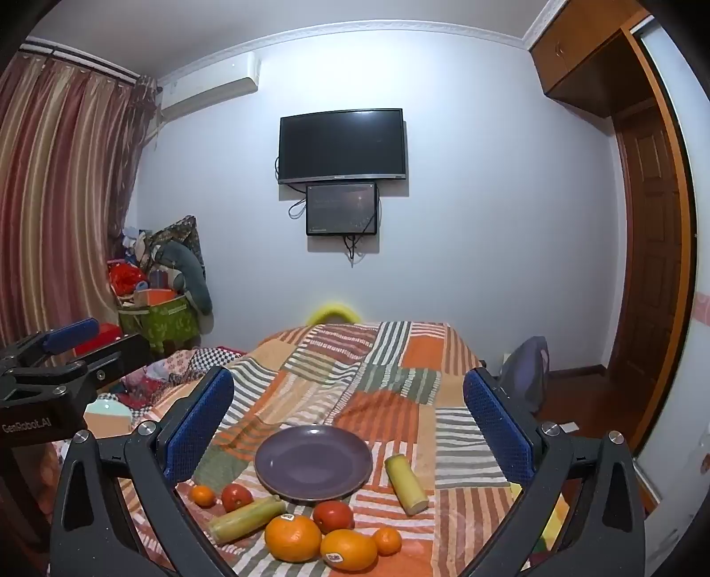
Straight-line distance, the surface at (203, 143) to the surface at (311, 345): 1.67 m.
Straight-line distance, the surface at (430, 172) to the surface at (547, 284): 1.01 m.
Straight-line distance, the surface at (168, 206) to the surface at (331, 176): 1.25 m.
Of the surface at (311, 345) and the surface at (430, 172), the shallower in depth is the surface at (311, 345).
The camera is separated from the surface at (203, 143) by 1.51 m.
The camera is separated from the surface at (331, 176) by 1.40 m.
